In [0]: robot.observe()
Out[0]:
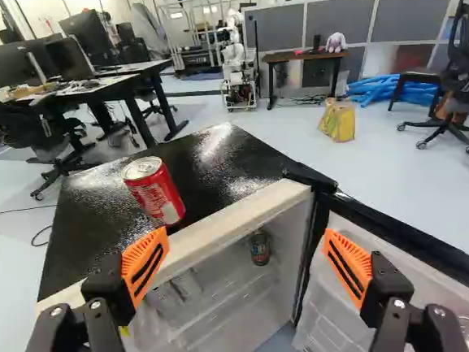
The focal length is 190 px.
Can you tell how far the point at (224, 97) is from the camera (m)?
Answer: 3.140
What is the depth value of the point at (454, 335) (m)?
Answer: 0.075
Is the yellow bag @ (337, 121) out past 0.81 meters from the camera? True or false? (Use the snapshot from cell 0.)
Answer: true
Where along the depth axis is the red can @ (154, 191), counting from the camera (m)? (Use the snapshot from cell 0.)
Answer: 0.273
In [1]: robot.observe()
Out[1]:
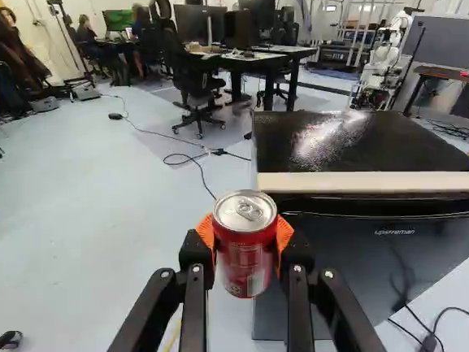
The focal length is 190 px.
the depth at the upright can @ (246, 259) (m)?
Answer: 0.168
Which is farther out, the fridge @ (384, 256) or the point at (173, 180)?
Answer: point at (173, 180)
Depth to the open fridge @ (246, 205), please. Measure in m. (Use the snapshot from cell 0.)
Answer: 0.330
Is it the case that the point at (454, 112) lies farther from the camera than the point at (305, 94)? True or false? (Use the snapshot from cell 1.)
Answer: false
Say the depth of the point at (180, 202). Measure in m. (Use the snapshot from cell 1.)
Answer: 1.440
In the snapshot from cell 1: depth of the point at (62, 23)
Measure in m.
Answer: 4.299
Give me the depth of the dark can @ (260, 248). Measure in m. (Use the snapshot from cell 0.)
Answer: 0.582
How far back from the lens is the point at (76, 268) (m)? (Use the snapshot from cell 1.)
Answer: 1.038
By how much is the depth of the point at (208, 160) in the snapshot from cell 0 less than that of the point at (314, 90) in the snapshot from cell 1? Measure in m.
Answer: 3.464
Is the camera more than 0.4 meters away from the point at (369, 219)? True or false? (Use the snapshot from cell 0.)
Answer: false
